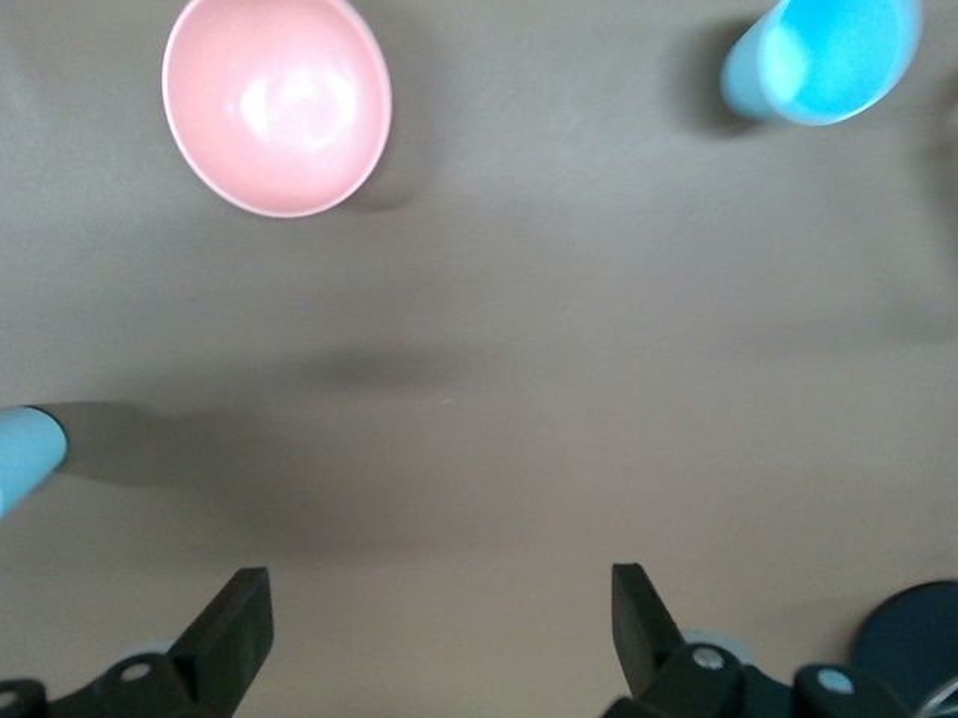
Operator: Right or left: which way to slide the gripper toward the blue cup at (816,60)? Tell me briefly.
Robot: My answer: right.
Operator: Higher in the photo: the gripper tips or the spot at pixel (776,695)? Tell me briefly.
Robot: In the photo, the gripper tips appear higher than the spot at pixel (776,695).
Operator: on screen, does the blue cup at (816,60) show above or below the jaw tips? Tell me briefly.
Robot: In the picture, the blue cup at (816,60) is above the jaw tips.
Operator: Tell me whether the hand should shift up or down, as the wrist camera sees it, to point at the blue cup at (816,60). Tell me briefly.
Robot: Up, toward the blue cup at (816,60).
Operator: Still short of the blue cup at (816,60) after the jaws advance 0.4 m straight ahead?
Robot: No
